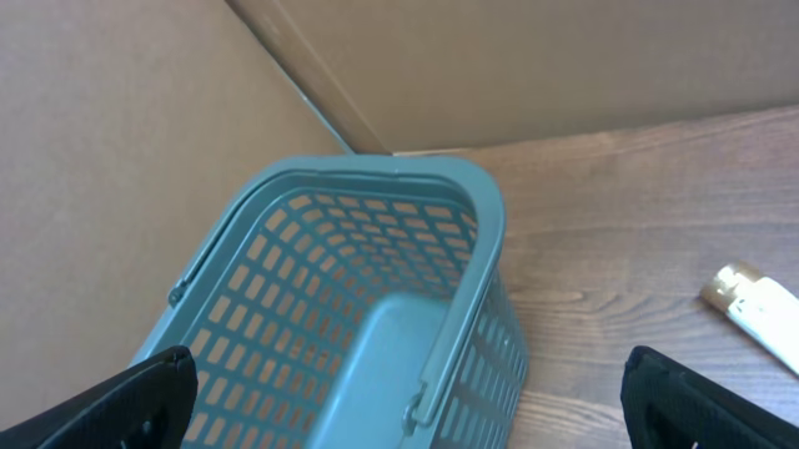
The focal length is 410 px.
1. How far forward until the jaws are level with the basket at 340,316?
About 35.1 centimeters, forward only.
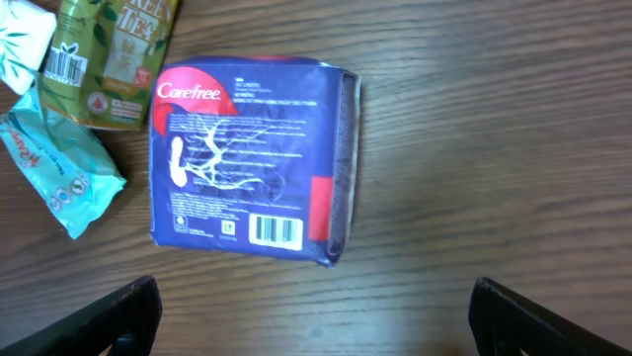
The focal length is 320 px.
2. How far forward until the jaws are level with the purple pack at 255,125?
About 10.6 centimeters, forward only.
